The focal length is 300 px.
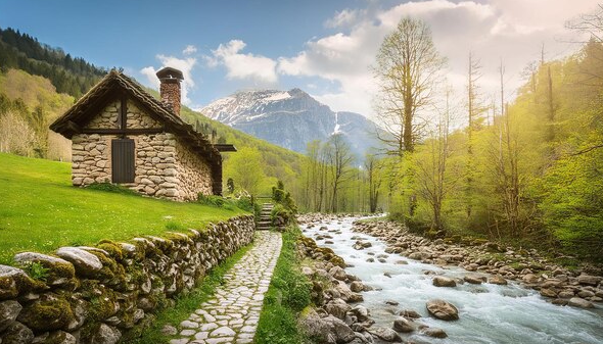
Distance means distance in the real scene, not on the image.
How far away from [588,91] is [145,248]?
19.1m

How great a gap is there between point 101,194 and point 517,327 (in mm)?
13023

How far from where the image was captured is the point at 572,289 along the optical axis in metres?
8.90

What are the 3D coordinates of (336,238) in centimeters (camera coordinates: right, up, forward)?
(229, -435, 1992)

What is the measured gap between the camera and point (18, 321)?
2.48 metres

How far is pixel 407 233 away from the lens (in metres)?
19.7

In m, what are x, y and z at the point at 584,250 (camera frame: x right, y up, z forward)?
(9.76, -2.73, 10.75)

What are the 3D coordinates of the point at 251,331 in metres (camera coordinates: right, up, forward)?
(-0.75, -2.40, 4.54)

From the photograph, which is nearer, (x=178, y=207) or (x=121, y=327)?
(x=121, y=327)

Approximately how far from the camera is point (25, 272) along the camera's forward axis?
261cm

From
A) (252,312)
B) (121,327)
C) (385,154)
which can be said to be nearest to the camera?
(121,327)

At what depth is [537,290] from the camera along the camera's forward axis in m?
9.38

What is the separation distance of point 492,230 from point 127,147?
59.6ft

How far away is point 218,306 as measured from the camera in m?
5.48

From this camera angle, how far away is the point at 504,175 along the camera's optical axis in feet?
44.5

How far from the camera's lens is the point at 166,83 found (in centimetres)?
1579

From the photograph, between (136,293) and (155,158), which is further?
(155,158)

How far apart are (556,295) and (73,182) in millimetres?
17490

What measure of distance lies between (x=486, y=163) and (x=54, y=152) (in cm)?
4879

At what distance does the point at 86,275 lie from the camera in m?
3.30

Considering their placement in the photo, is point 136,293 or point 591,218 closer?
point 136,293

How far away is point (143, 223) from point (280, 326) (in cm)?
375

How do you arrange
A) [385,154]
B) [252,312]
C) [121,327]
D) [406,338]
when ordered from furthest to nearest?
[385,154]
[406,338]
[252,312]
[121,327]
